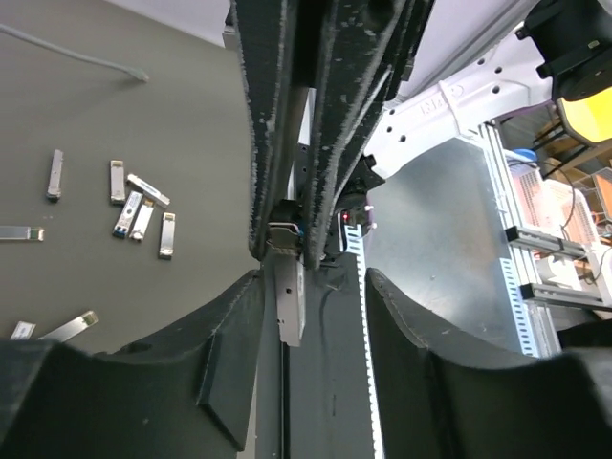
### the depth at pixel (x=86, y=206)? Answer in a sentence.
The distance between the lens and pixel (x=86, y=206) is 41.0 centimeters.

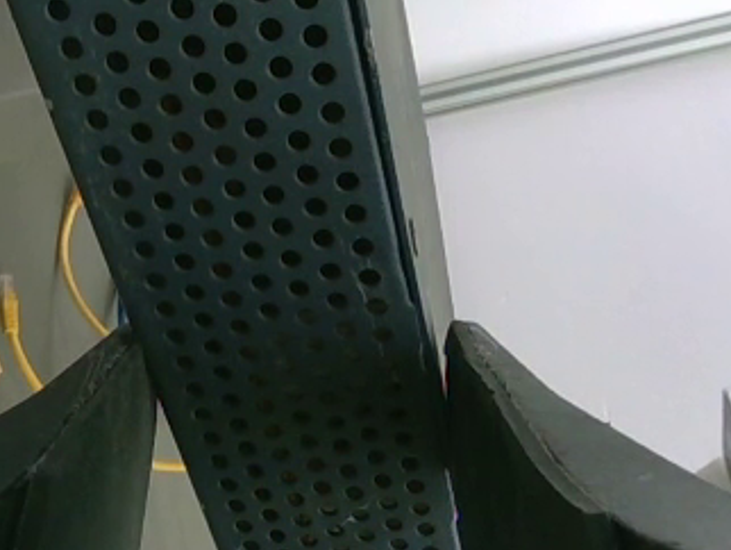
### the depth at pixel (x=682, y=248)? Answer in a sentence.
The distance between the lens and pixel (x=682, y=248) is 95.6 centimeters.

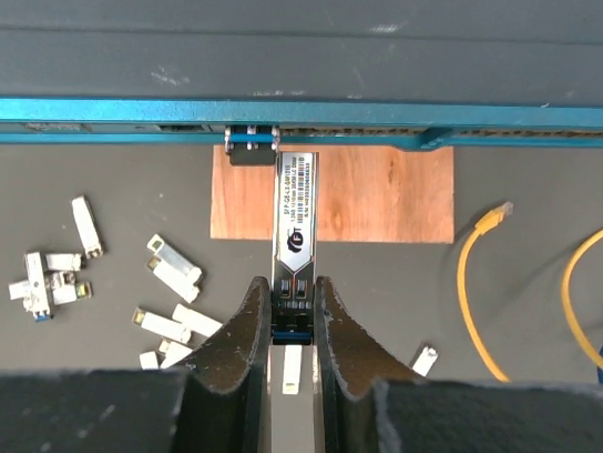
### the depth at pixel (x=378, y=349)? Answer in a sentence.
The distance between the lens and pixel (x=378, y=349) is 9.0 centimeters.

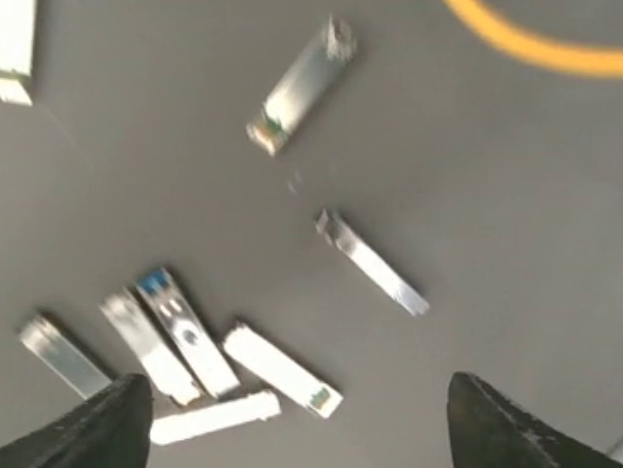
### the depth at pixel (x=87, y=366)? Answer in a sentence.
The distance between the lens and pixel (x=87, y=366) is 28.2 centimeters.

